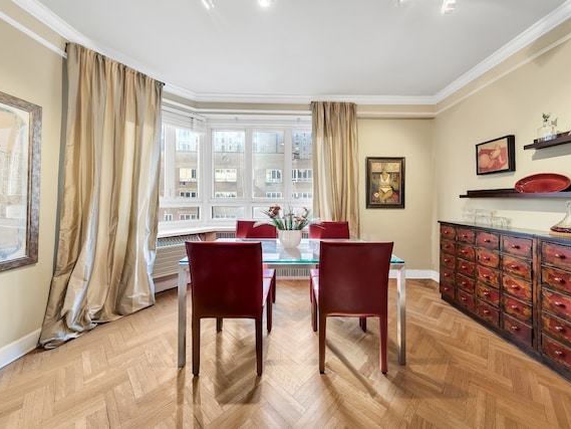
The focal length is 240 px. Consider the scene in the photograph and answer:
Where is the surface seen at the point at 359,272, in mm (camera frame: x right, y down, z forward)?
(499, 387, 1559)

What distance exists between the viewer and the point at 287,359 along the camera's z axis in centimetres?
181

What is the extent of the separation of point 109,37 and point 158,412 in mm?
3158

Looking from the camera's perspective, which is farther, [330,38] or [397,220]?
[397,220]

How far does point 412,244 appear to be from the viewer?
3.58 metres

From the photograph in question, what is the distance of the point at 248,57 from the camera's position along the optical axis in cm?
258

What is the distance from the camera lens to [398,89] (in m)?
3.26

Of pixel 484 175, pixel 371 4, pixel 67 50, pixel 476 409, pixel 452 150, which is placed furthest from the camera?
pixel 452 150

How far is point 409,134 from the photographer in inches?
140

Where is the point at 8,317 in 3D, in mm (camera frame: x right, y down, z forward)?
(-2057, 768, 1815)

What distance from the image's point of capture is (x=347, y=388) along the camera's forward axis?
152cm

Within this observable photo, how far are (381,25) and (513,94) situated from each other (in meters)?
1.57

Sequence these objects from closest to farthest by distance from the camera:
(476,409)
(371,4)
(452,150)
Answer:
(476,409), (371,4), (452,150)

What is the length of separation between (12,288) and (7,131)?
117 cm

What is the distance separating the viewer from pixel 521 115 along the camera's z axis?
226 centimetres

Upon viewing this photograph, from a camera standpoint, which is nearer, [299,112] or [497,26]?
[497,26]

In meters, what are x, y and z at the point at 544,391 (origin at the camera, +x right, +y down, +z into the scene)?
(1.66, 1.13, 1.46)

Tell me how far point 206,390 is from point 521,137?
350 centimetres

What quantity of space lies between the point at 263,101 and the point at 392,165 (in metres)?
2.19

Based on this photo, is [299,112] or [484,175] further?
[299,112]

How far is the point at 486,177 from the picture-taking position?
269 centimetres

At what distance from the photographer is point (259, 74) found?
2927 mm

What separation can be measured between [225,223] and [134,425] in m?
2.66
